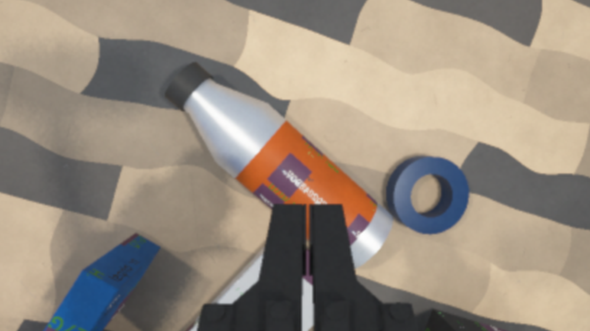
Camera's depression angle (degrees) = 85 deg
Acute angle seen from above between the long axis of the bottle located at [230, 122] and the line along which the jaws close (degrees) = 41 deg
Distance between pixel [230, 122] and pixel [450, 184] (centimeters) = 16 centimeters
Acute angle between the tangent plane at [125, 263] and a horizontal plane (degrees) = 90 deg
